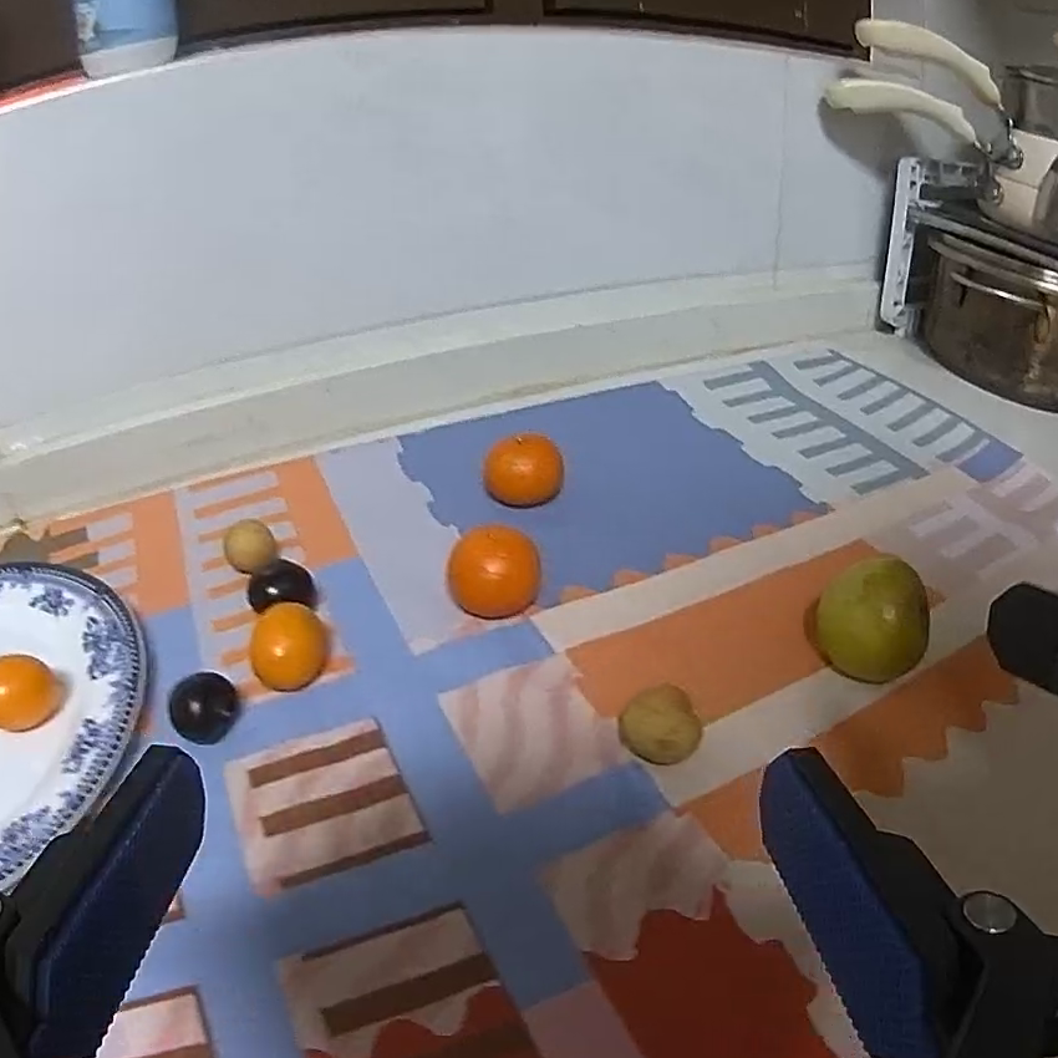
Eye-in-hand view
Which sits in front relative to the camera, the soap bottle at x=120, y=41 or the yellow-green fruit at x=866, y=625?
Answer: the yellow-green fruit
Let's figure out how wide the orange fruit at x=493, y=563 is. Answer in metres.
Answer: ~0.04 metres
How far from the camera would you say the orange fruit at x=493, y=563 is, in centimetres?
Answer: ~32 centimetres
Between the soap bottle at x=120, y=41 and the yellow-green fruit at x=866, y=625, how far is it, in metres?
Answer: ~0.46 metres
